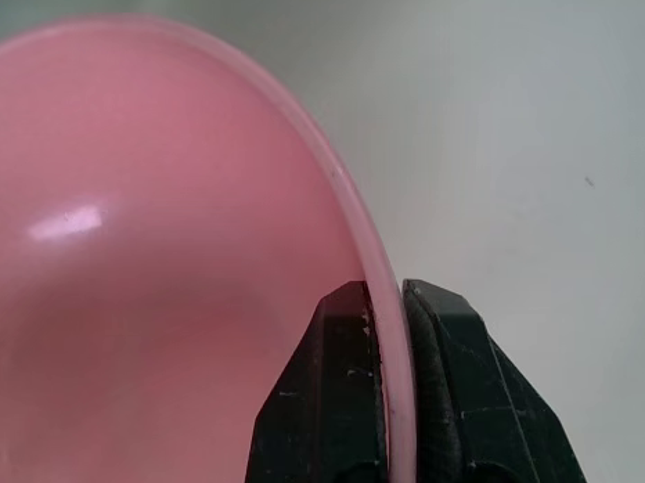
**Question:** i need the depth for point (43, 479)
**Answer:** 0.135 m

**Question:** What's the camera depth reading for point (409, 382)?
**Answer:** 0.070 m

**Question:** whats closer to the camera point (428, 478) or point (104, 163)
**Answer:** point (428, 478)

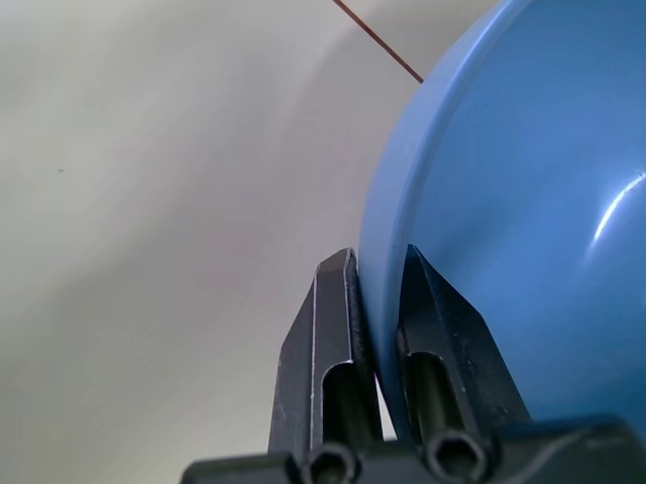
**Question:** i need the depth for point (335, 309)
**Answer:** 0.072 m

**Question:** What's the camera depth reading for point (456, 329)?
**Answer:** 0.066 m

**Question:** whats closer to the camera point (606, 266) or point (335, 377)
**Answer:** point (335, 377)

